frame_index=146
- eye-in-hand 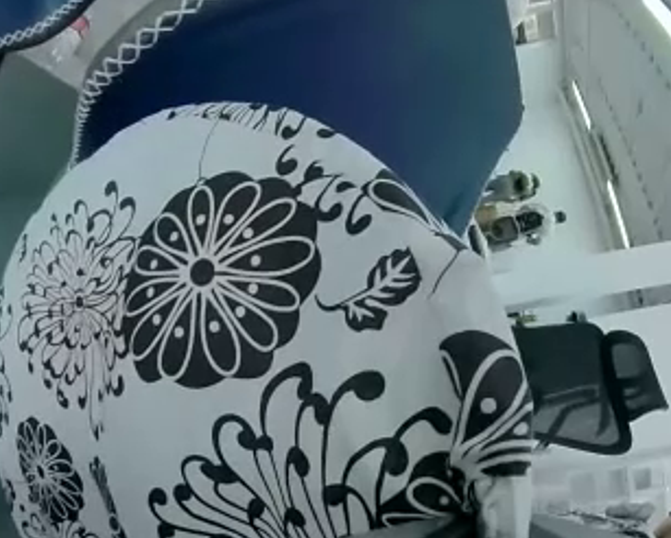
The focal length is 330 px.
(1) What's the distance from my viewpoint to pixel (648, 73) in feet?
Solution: 7.9
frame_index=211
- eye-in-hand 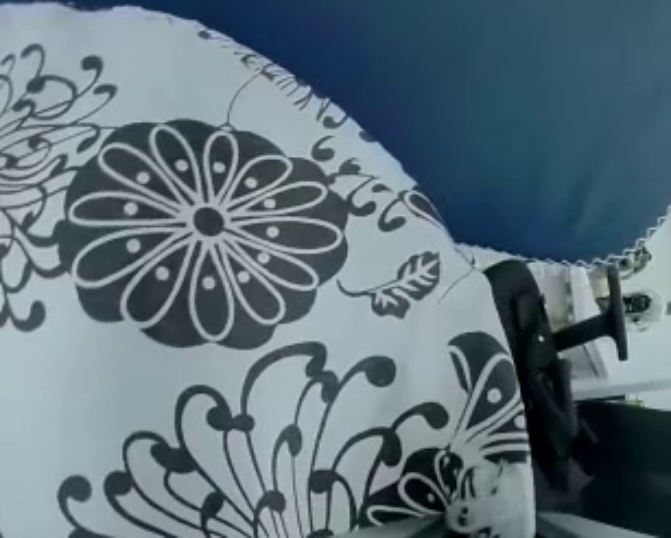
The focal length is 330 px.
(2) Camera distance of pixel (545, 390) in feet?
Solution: 1.3
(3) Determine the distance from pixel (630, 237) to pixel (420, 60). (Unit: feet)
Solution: 0.5
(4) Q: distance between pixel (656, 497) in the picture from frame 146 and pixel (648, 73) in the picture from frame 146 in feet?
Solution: 14.1
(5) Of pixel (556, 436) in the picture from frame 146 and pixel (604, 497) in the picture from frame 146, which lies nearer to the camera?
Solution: pixel (556, 436) in the picture from frame 146
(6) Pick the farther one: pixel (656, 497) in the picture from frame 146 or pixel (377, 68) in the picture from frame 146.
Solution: pixel (656, 497) in the picture from frame 146
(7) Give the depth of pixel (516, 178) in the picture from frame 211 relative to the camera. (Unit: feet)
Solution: 0.6
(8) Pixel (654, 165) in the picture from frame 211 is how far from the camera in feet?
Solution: 0.4
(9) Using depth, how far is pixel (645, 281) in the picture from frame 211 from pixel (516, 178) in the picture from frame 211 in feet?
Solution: 17.0
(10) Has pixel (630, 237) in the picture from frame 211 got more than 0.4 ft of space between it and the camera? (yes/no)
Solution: yes
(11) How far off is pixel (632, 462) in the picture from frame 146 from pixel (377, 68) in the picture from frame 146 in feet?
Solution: 9.5
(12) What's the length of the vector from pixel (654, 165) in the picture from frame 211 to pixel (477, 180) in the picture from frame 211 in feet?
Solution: 0.4
